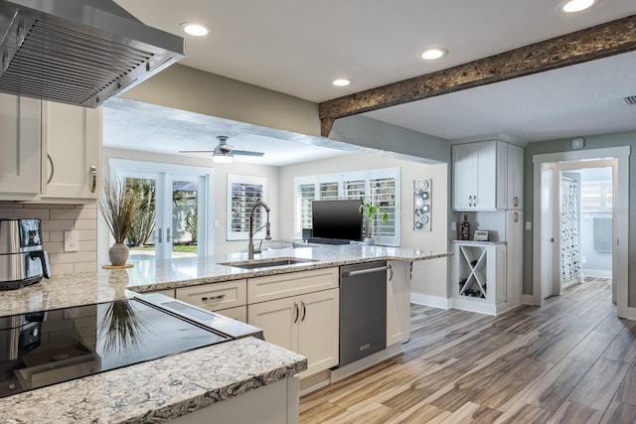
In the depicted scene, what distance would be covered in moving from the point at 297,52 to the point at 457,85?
1140 millimetres

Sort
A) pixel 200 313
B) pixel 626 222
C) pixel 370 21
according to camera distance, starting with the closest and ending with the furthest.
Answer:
1. pixel 200 313
2. pixel 370 21
3. pixel 626 222

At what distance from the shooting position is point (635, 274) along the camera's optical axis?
474 centimetres

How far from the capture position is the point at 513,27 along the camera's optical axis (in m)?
2.18

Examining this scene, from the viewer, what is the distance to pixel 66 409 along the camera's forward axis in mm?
700

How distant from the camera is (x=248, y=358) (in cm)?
95

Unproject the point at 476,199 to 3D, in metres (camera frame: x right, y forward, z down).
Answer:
(2.07, 5.17, -0.17)

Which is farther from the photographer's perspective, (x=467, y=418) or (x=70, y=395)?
(x=467, y=418)

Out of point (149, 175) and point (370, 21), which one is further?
point (149, 175)

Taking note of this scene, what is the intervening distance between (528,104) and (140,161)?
213 inches

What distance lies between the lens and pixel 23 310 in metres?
1.47

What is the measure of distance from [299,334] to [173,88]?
188 cm

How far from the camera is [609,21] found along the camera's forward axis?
2129 millimetres

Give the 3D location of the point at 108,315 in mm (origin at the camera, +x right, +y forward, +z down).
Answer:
(-742, 1403, 367)

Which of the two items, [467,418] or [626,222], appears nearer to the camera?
[467,418]

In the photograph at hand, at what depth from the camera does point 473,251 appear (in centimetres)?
545

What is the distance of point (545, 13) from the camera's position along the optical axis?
2.03 meters

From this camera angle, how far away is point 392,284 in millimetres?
3455

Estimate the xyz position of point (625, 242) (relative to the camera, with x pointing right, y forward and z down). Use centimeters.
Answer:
(371, 477, 37)

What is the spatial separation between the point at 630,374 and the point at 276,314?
9.30ft

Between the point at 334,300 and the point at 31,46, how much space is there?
235cm

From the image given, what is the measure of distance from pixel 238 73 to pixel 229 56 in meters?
0.32

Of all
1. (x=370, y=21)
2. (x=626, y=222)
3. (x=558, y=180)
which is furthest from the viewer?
(x=558, y=180)
